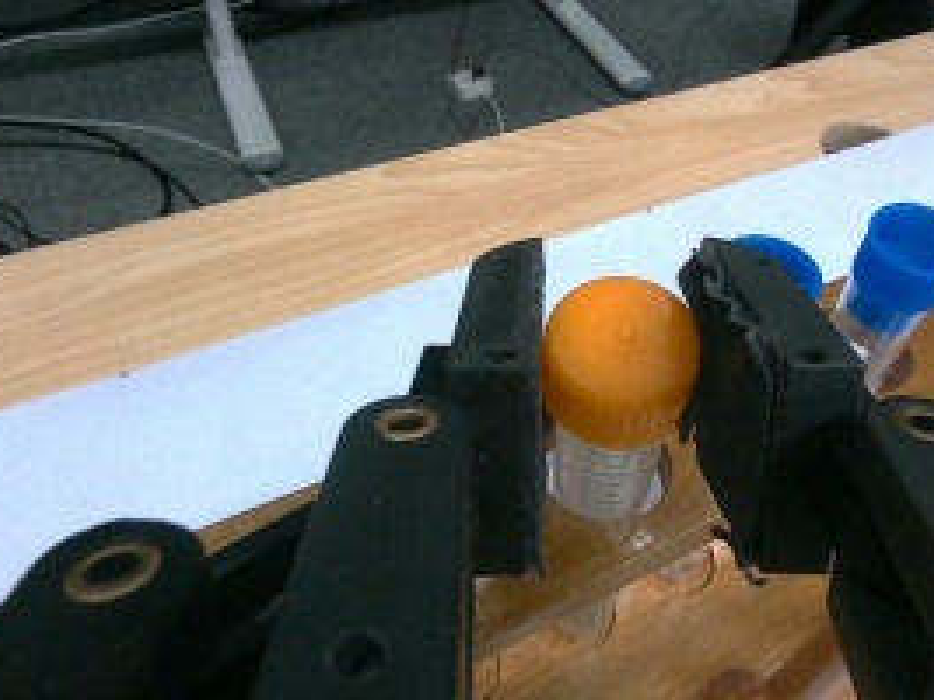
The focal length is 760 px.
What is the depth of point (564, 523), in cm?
10.7
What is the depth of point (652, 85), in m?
1.540
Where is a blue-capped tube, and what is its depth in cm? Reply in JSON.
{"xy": [911, 260], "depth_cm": 12.1}
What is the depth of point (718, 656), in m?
0.176
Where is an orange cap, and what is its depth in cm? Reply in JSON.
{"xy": [617, 334], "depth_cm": 8.8}
